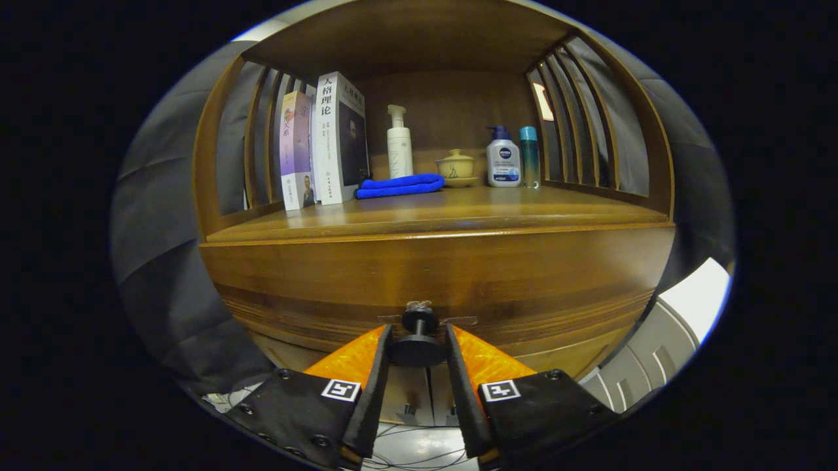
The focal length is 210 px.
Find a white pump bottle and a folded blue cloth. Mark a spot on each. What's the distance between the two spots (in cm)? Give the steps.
White pump bottle: pixel (398, 144), depth ≈ 33.6 cm
Folded blue cloth: pixel (400, 186), depth ≈ 31.1 cm
Difference in the image plane ≈ 10.1 cm
Depth difference = 33.6 − 31.1 = 2.5 cm
Distance = √(difference in the image plane² + depth difference²) = √(10.1² + 2.5²) = 10.4 cm
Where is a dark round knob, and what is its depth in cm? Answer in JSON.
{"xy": [419, 344], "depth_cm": 11.5}
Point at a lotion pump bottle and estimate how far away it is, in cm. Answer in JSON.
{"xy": [503, 159], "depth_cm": 34.1}
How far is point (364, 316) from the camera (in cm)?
15.8
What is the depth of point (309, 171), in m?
0.29
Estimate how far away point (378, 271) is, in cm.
14.5
